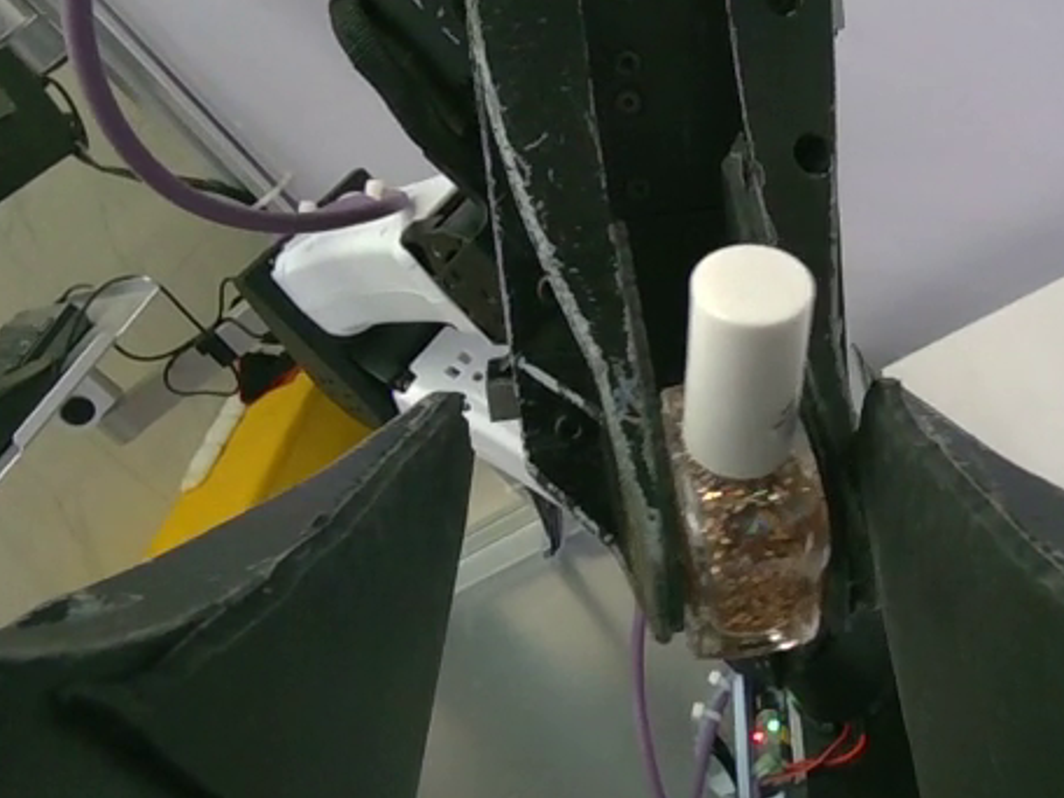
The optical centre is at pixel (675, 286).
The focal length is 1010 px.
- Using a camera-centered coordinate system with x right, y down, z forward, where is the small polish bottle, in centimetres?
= (1.0, 2.6, 14.0)
